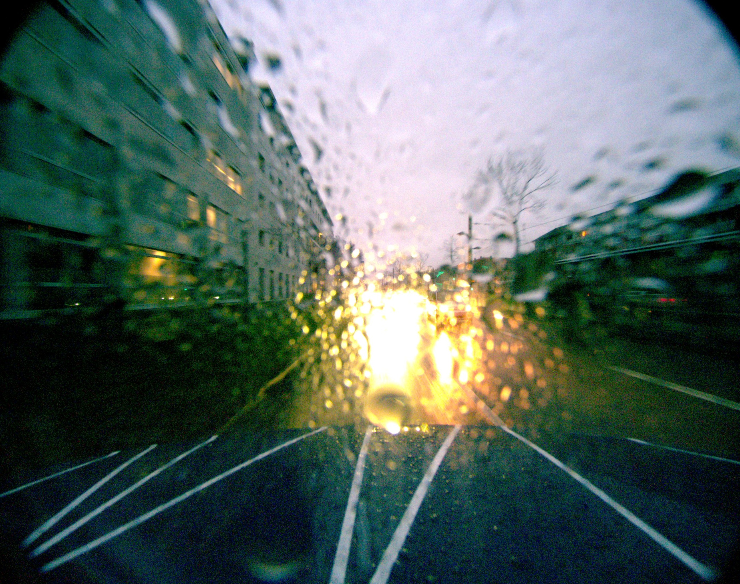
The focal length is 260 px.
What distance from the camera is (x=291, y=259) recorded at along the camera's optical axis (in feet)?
109

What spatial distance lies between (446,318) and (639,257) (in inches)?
277

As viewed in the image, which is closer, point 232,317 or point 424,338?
point 424,338

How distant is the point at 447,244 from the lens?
90.2ft

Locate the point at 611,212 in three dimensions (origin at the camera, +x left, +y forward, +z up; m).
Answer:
(-19.49, 21.06, 6.69)

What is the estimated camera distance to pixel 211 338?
22.8 ft

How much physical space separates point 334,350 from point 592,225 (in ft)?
205

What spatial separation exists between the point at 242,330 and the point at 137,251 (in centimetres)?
727

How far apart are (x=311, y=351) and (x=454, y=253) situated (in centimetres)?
2323

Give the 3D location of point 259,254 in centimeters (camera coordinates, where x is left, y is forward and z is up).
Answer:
(1000, 2316, 361)

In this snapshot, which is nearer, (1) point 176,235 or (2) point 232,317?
(2) point 232,317

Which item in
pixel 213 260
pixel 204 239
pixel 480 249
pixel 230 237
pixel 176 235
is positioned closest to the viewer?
pixel 176 235

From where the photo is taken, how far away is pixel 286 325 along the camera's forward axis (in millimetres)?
9962

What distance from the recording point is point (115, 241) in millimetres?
9716

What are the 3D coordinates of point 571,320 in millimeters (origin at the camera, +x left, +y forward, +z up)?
(-8083, 10510, -1028)

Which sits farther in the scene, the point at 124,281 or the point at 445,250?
the point at 445,250

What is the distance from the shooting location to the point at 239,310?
1572cm

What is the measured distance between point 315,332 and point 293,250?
26.7 m

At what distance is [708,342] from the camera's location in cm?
661

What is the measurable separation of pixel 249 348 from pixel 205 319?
5824mm

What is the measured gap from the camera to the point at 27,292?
7415mm

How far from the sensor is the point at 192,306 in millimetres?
14709

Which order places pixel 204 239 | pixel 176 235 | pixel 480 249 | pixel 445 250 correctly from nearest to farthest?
pixel 176 235 → pixel 204 239 → pixel 480 249 → pixel 445 250
